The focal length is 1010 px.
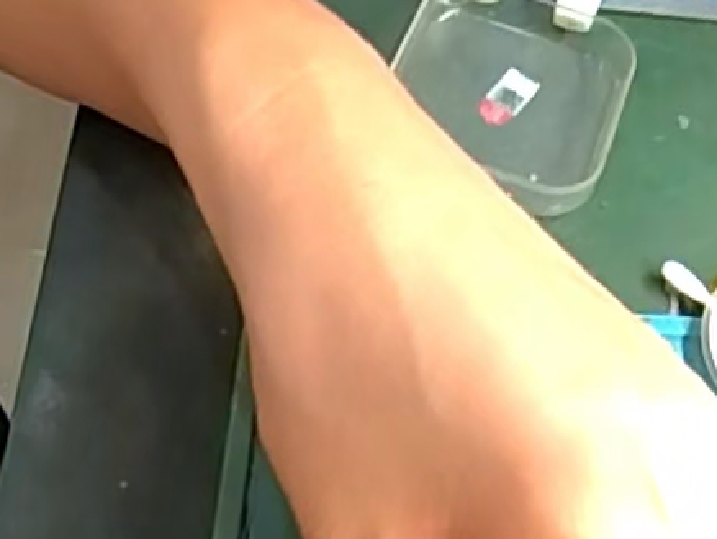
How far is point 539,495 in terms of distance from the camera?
5.82 inches

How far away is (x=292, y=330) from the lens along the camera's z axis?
0.559 feet

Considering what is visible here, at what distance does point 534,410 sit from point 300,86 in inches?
2.92

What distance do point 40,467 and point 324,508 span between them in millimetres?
90

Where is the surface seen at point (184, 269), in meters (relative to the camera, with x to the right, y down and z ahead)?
(-0.042, -0.001, 0.254)

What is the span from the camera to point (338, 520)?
0.171m

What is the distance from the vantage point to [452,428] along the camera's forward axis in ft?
0.508

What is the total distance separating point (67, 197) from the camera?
0.853 feet

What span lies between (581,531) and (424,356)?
3.5 cm

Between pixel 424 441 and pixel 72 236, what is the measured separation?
13.1cm

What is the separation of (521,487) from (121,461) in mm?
114

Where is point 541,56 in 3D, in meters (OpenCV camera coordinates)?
(0.053, -0.062, 0.286)

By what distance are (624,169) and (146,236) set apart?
0.418ft

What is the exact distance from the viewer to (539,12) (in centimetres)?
28.3

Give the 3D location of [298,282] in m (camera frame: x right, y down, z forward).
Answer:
(-0.010, 0.002, 0.169)

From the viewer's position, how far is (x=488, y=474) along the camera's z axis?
15.2 centimetres

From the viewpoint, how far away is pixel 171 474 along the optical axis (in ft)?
0.763

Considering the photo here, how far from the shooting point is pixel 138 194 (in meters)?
0.261
